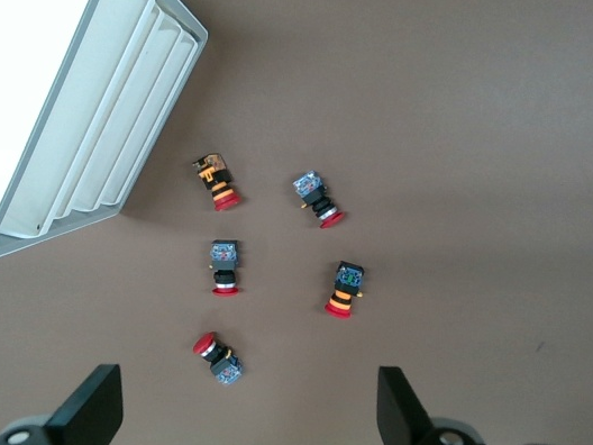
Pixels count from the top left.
Operator: Need to know how much deeper the spot at pixel (341, 109) is than the spot at pixel (57, 198). I need it in inches.
Robot: 7.3
Operator: Let me know whether the red push buttons at pixel (225, 365) is farther from the camera than 40 inches.
Robot: nope
Operator: From where this photo was taken, how far away is the spot at pixel (182, 255)? I need it in inches.
Robot: 25.2
